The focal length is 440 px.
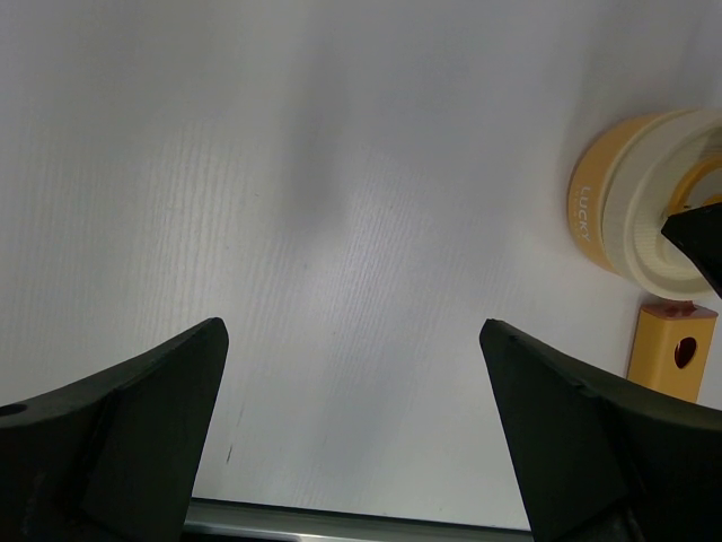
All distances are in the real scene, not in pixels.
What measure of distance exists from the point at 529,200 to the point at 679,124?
0.312 feet

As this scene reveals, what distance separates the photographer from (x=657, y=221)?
0.262 m

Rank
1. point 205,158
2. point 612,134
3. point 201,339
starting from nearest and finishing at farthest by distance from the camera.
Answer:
point 201,339 → point 205,158 → point 612,134

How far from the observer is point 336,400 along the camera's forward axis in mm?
329

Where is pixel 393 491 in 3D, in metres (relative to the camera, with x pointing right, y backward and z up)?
(0.025, -0.359, -0.178)

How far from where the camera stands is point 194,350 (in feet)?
0.395

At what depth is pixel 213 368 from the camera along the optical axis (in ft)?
0.444

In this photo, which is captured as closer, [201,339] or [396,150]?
[201,339]

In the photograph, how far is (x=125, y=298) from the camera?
0.286 m

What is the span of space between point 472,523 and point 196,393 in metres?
0.347

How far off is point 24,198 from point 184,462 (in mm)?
237

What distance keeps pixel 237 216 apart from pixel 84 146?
3.82 inches

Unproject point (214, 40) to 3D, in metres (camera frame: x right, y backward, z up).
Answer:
(-0.087, -0.256, 0.138)

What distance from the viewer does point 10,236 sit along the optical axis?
0.266 meters

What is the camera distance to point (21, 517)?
0.205 feet

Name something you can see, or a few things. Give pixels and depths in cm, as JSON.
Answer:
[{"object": "box", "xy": [615, 203], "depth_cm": 27.3}]

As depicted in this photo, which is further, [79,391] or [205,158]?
[205,158]

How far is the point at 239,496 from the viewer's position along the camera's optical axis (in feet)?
1.108
